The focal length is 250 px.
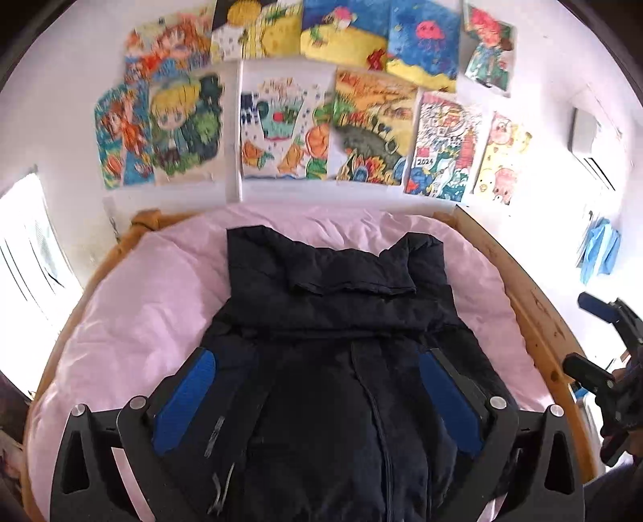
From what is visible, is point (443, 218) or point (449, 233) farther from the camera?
point (443, 218)

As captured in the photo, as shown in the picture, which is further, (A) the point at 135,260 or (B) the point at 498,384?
(A) the point at 135,260

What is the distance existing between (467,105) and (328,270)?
743mm

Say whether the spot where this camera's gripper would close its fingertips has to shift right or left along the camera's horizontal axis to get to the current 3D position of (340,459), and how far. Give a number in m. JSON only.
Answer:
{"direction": "right", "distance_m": 0.024}

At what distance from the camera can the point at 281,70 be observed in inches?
19.47

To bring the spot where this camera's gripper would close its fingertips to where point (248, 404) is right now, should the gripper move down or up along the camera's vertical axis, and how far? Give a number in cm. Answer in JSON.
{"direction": "down", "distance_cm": 12.4}

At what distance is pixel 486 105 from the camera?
1.814 feet

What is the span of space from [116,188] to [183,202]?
29.6 centimetres

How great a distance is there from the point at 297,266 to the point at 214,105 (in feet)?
1.771

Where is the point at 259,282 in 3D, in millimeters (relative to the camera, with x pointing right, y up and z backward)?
(-107, -6, -443)

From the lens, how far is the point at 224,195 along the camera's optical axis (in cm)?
72.7

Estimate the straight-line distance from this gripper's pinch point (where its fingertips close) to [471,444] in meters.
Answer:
0.092

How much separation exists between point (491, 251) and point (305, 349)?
62.9 cm

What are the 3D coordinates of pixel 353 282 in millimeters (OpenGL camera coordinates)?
(62, -6, -441)

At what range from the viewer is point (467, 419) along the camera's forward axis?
65mm

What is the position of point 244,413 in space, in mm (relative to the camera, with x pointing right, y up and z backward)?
(-90, -164, -264)

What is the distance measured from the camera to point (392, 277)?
0.469 m

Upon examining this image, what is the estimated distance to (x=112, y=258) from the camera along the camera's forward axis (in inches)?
20.39

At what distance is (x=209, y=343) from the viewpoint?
0.366 meters

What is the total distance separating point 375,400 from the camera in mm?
302

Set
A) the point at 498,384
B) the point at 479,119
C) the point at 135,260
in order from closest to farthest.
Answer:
the point at 498,384
the point at 135,260
the point at 479,119

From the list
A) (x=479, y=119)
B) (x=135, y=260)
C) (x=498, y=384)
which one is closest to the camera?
(x=498, y=384)

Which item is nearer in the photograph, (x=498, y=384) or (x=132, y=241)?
(x=498, y=384)

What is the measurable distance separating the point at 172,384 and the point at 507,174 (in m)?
1.152

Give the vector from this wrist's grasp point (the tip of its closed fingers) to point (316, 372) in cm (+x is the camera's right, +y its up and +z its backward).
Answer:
(-0.3, -10.4, -22.3)

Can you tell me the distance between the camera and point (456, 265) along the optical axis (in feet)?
1.869

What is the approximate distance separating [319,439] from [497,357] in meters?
0.438
